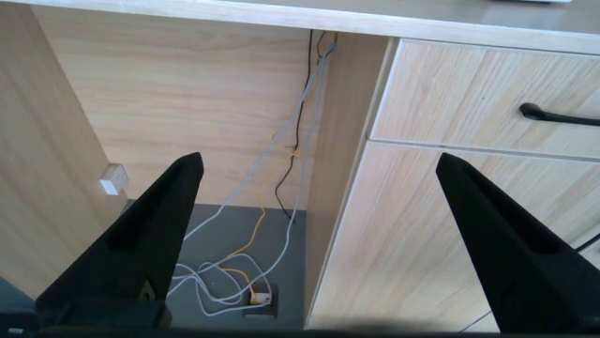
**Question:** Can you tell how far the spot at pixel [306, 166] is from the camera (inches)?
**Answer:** The depth is 43.0 in.

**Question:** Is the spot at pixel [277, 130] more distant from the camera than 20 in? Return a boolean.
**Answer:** True

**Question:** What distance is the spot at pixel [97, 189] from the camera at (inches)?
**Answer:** The camera is 43.5 in from the spot at pixel [97, 189].

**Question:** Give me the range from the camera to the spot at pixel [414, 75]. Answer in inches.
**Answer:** Looks like 13.1 in.

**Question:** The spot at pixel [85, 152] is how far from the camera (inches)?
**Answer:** Looks like 39.8 in.

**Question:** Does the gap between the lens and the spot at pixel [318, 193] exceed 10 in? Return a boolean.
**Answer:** True

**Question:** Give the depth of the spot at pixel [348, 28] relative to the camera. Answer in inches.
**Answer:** The camera is 11.9 in from the spot at pixel [348, 28].

